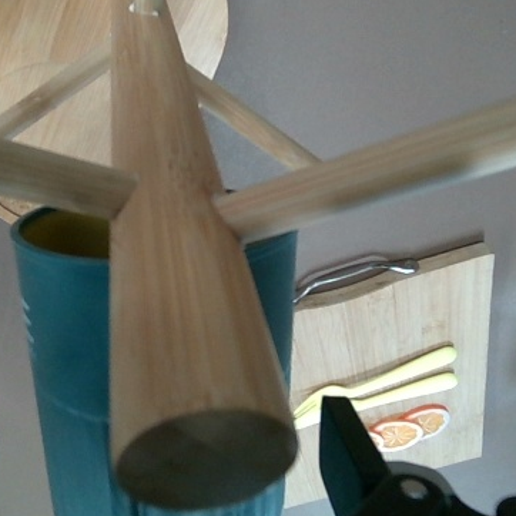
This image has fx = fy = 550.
| approach-axis distance from fingertips to the cutting board at [359, 329] | 30.9 centimeters |
| L/R of the cutting board at [359, 329] w.r.t. gripper | right |
